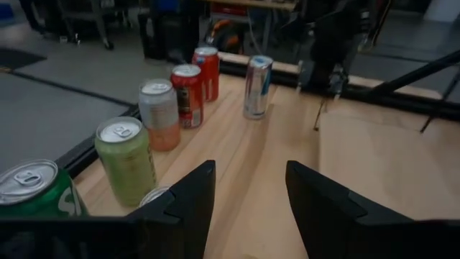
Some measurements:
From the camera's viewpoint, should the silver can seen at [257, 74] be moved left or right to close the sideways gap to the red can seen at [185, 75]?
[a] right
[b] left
[b] left
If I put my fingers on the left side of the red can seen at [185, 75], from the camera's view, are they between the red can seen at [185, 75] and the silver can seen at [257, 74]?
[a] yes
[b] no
[b] no
